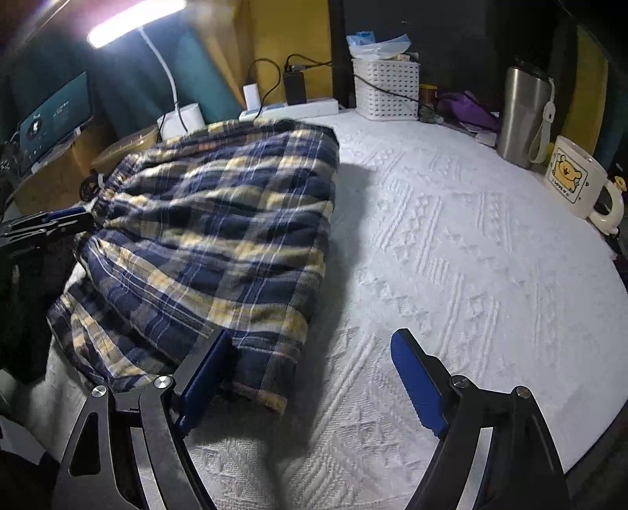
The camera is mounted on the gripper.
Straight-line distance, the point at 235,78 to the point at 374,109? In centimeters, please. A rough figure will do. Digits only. 27
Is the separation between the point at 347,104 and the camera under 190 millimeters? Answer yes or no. No.
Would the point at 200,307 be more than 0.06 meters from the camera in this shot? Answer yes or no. Yes.
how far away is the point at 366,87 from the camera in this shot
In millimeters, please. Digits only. 312
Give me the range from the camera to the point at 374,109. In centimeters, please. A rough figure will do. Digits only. 33
